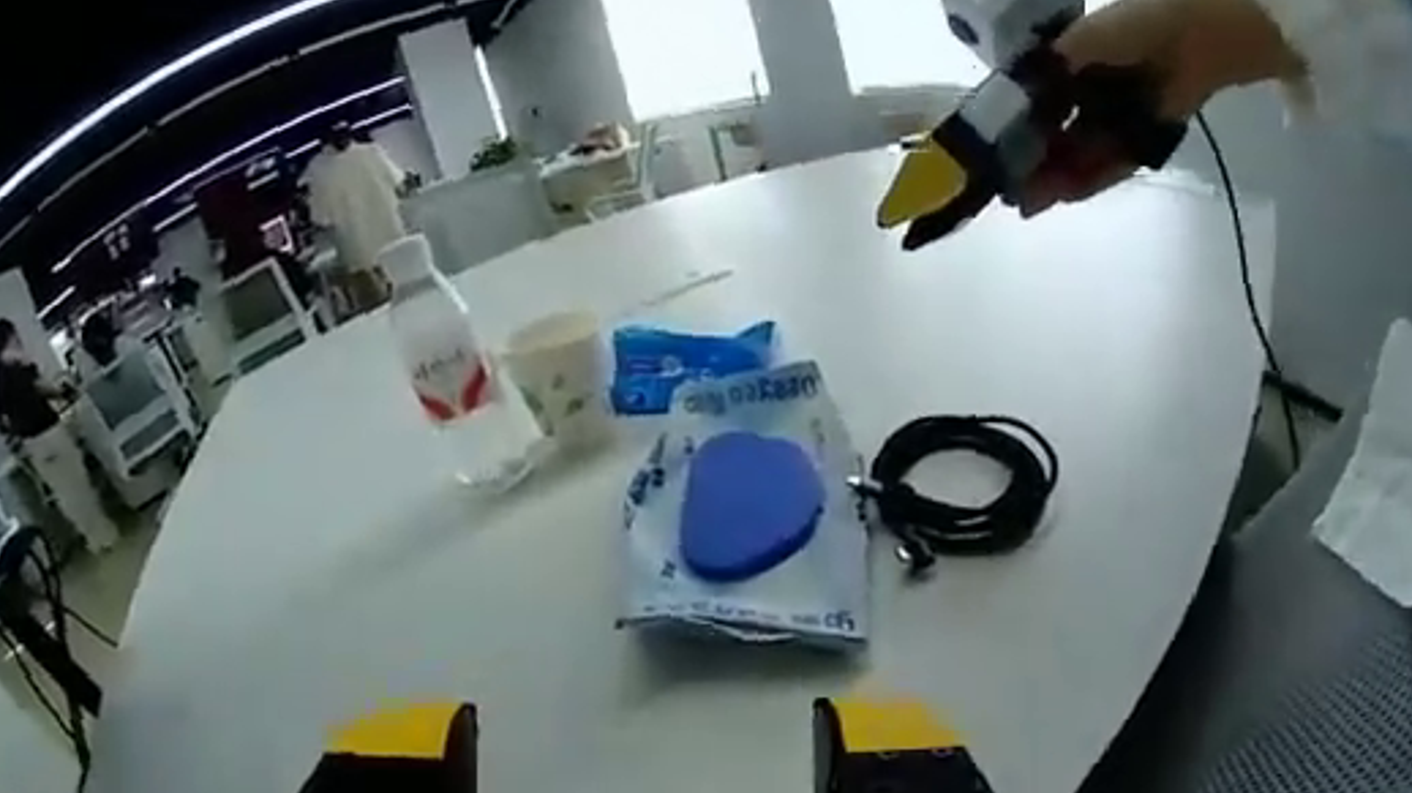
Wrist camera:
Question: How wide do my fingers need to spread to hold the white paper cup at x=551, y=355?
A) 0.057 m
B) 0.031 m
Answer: A

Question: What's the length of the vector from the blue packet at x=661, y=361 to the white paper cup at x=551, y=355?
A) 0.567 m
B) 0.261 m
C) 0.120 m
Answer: C

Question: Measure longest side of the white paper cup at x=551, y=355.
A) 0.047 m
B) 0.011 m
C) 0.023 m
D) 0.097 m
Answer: D

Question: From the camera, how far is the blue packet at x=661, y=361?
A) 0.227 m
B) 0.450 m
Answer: B

